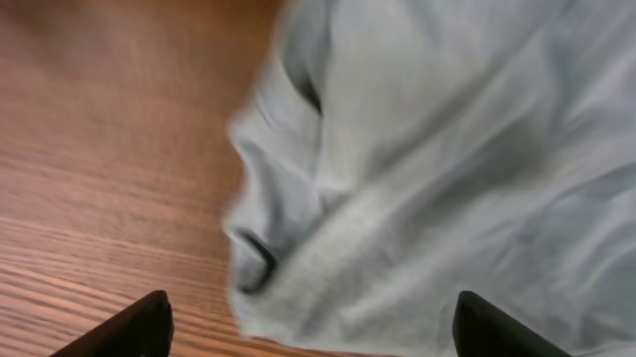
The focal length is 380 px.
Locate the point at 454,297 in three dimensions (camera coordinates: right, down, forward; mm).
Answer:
(71, 62, 196)

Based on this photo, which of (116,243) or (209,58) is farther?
(116,243)

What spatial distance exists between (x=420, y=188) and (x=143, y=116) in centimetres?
12.5

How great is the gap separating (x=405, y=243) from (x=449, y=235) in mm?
22

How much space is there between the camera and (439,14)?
15.2 centimetres

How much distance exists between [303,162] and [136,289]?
10.0cm

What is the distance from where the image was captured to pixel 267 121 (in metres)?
0.159

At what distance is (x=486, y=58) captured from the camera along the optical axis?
0.522 ft

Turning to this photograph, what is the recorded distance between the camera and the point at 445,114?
0.541ft

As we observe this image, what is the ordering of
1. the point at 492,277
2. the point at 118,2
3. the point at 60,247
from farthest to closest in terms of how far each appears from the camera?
the point at 492,277, the point at 60,247, the point at 118,2

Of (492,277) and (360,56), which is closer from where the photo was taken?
(360,56)

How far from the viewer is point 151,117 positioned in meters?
0.153

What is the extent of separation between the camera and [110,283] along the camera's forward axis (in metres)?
0.175

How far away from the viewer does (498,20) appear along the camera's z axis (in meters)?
0.155

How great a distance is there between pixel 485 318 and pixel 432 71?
0.110 m

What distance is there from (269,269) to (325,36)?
0.108m

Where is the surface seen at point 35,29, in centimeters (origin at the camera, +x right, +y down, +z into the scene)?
(-10.6, -5.6, 13.9)

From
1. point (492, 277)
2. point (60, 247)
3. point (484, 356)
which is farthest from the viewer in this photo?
point (492, 277)

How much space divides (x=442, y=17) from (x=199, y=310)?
17.3cm

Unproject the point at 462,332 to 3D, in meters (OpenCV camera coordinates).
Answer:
(0.035, 0.037, 0.091)

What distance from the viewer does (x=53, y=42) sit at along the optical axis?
0.141 m

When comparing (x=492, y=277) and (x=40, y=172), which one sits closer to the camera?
(x=40, y=172)

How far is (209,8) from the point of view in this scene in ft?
0.469
